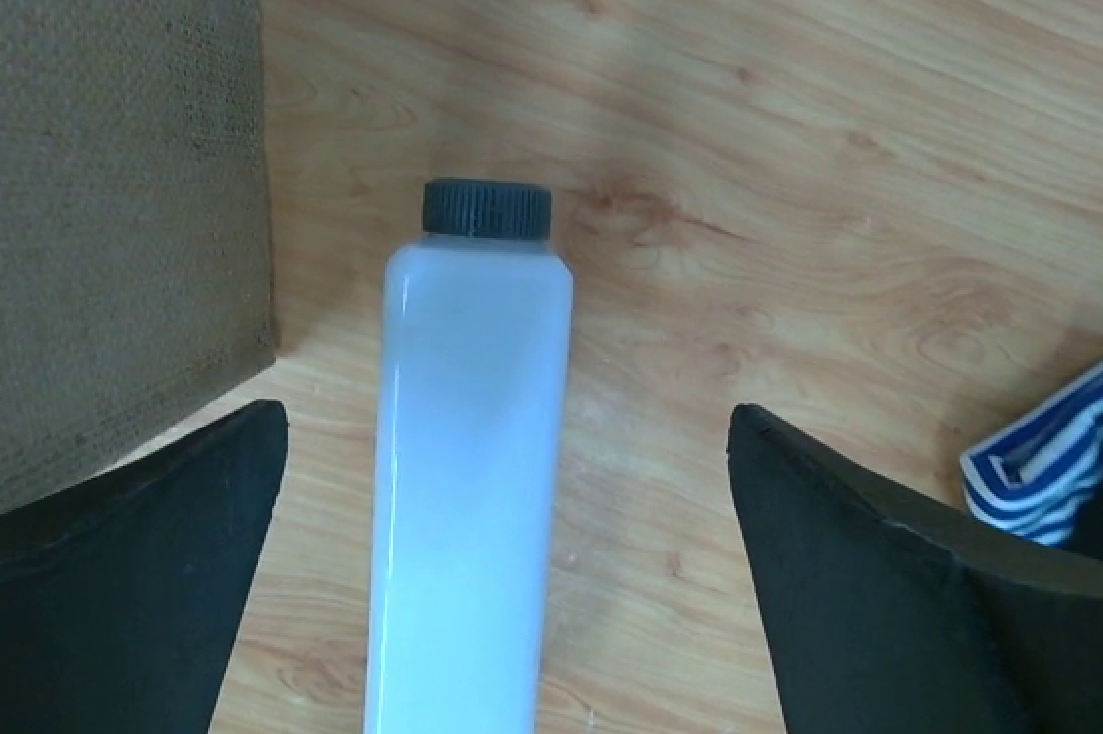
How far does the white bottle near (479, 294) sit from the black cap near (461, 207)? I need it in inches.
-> 1.0 inches
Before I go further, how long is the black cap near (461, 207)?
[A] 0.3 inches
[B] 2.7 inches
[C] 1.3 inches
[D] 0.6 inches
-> C
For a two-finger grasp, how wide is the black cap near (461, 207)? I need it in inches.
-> 0.6 inches
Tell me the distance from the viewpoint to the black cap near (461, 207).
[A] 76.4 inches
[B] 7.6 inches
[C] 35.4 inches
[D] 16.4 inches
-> B
